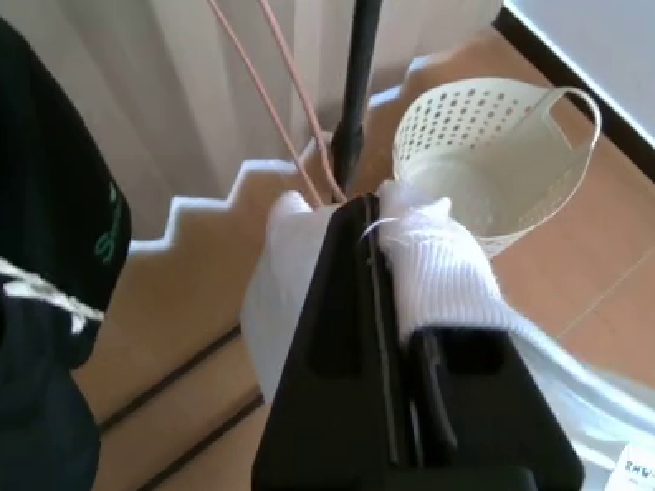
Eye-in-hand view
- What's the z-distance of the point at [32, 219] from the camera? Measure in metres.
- 0.49m
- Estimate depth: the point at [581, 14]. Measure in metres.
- 1.42m
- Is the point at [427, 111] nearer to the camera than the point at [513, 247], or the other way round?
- the point at [427, 111]
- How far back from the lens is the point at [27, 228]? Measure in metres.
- 0.48m
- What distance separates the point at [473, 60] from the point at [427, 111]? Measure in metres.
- 0.50m
